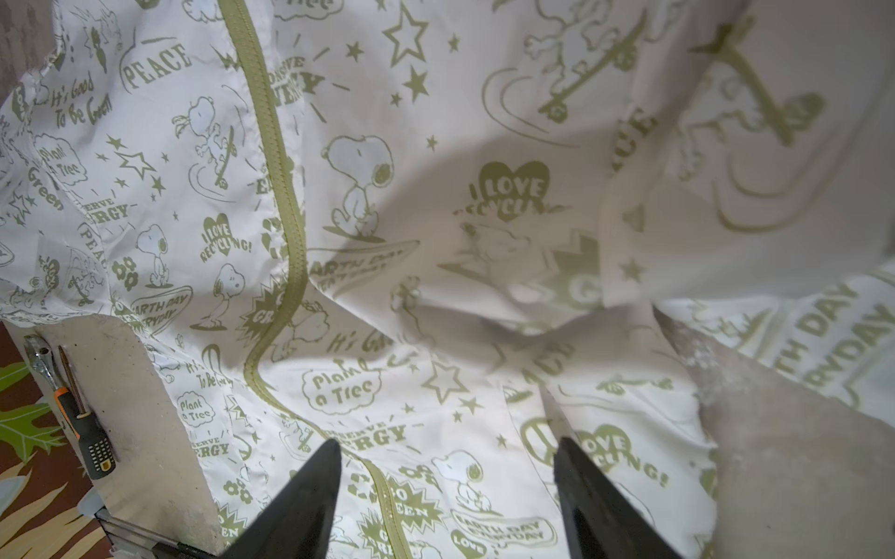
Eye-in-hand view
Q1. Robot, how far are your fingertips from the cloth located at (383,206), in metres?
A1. 0.123 metres from the fingertips.

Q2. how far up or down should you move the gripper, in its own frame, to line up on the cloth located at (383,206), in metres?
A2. Shift 0.043 metres up.

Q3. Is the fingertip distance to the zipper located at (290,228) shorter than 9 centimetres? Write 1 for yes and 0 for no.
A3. 0

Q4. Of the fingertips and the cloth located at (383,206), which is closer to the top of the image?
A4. The cloth located at (383,206) is closer to the top edge than the fingertips.

